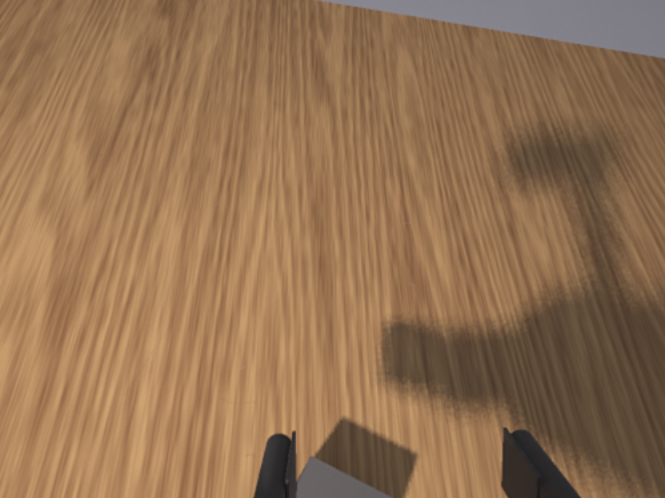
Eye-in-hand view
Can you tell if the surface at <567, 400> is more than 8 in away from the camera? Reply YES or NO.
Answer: YES.
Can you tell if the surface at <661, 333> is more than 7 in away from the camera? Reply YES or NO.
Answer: YES.
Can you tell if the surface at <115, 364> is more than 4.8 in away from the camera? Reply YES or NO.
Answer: YES.
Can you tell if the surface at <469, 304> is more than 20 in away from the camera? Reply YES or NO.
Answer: NO.
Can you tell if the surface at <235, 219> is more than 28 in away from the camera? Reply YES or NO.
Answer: NO.
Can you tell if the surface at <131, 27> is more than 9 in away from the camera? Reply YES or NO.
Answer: YES.
